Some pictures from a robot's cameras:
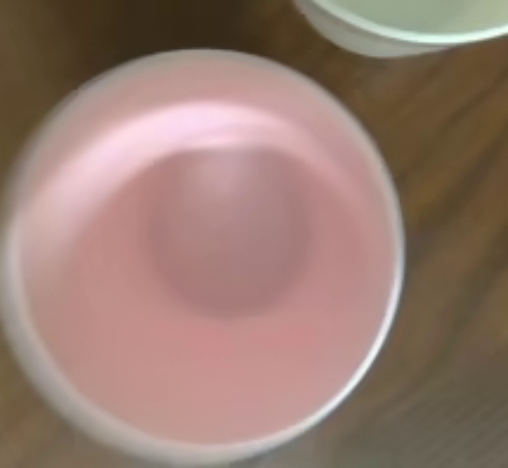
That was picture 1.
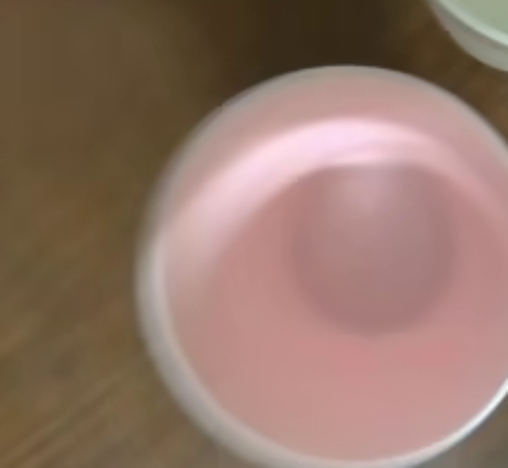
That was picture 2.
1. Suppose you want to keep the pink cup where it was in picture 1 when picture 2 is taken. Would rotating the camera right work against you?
no
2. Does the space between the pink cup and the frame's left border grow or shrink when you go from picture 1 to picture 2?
grow
